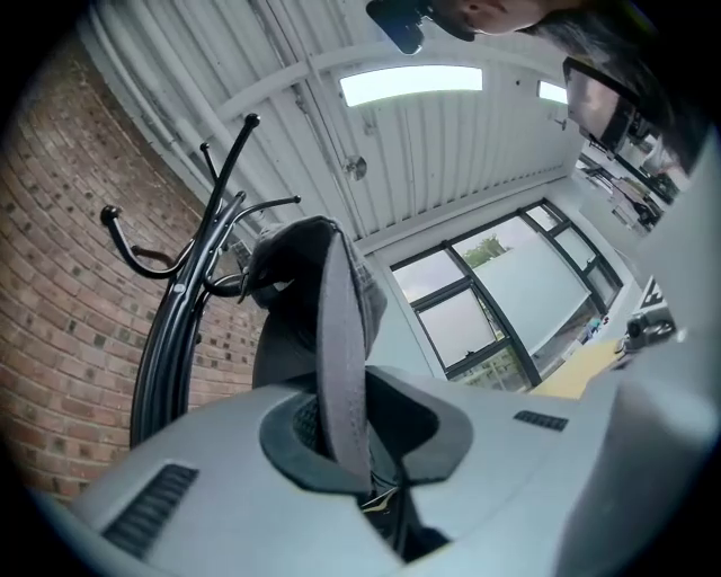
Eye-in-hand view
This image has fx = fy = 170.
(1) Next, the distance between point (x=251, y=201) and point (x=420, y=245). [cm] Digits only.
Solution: 200
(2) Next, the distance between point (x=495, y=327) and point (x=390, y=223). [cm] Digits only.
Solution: 183
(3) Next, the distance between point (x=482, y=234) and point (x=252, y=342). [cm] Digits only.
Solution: 309
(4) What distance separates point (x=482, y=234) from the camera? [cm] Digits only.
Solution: 222
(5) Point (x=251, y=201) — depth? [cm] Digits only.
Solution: 107
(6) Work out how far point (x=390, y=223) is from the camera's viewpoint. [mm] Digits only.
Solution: 2139
